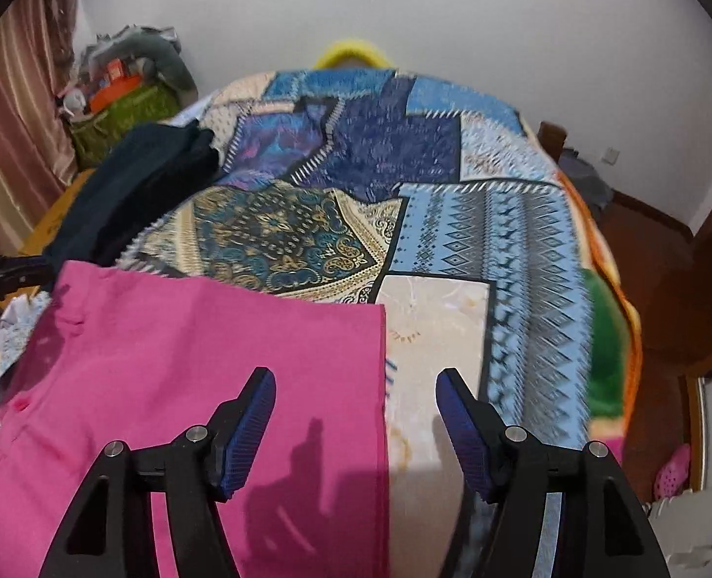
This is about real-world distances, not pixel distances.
### what is distance between point [457, 543] and point [188, 181]
Round it. Say it as you would aloud.
forty-seven centimetres

### What's the depth to point [457, 543]? Round it. Say it as you would aloud.
ten centimetres

### What is the depth value of point [441, 436]? Round it. Say it as you would aloud.
sixteen centimetres

